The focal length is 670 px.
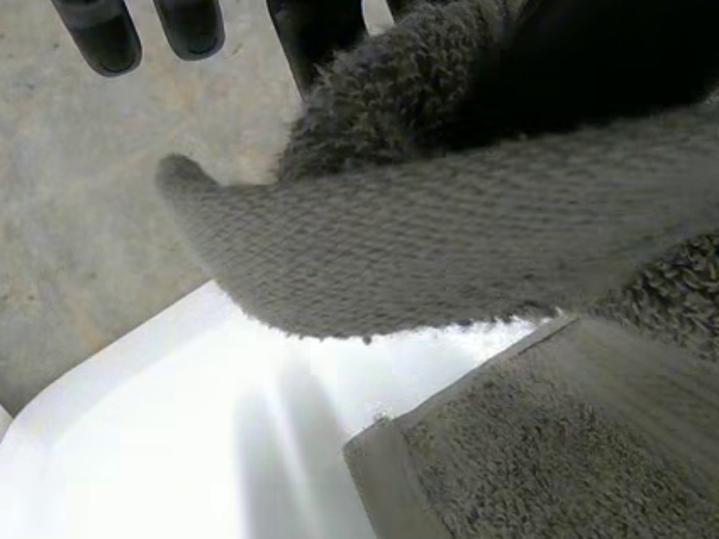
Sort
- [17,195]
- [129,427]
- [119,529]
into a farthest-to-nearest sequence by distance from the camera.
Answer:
[17,195], [129,427], [119,529]

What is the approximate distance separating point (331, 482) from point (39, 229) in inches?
15.70

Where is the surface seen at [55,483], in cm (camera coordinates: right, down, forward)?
(-16.8, 11.8, 38.0)

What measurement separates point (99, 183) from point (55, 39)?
0.372ft

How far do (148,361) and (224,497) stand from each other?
0.221 m

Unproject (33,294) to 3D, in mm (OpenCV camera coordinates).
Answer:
(-264, 19, 552)

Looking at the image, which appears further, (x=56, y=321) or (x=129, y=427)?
(x=56, y=321)

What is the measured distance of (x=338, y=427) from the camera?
27.3cm

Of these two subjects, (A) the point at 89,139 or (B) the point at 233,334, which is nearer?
(B) the point at 233,334

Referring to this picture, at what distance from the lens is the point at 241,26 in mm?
538

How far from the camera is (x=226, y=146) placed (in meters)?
0.559

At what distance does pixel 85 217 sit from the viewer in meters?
0.547

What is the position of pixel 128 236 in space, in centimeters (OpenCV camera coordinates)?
(-19.0, -2.8, 55.8)

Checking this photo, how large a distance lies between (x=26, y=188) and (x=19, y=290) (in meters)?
0.083

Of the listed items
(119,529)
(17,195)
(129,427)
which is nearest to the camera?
(119,529)

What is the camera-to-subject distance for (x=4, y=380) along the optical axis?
21.90 inches

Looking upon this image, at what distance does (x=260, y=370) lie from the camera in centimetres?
36.1

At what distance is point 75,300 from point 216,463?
315mm

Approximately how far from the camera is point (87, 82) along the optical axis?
0.522 meters

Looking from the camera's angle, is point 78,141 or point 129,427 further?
point 78,141

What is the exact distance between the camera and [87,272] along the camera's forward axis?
1.830ft

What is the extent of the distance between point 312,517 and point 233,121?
1.293ft

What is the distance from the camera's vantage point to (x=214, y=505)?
0.274 meters
